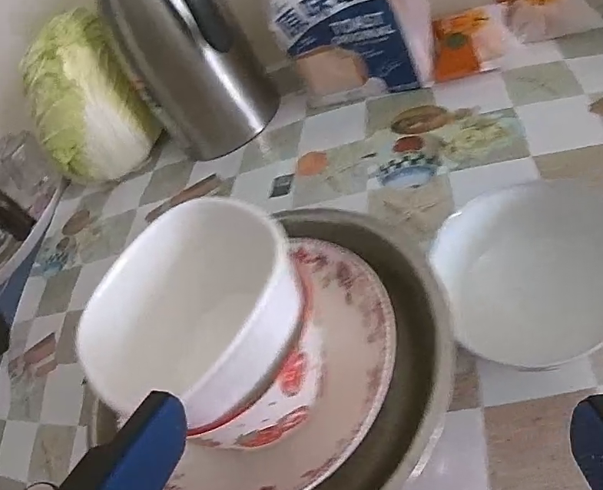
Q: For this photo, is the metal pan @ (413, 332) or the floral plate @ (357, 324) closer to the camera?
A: Going with the metal pan.
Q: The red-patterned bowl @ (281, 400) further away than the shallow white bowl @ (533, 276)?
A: no
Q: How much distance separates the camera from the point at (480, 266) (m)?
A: I'd estimate 0.262 m.
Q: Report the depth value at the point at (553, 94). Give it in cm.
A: The depth is 35.5 cm.
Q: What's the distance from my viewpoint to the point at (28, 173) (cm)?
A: About 64.8 cm from the camera.
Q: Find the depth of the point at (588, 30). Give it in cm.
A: That's 38.8 cm.
